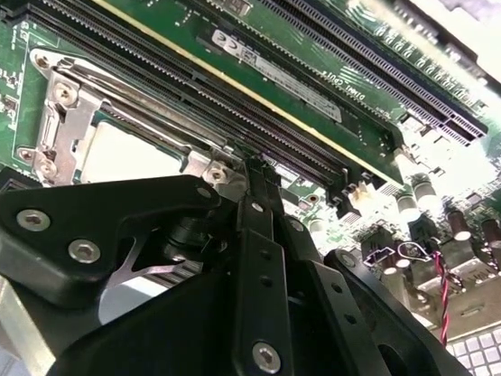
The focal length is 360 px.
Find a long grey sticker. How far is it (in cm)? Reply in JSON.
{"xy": [223, 40], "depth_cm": 10.5}
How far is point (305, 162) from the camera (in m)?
0.147
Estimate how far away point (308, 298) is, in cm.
9.2
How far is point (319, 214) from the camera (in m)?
0.172
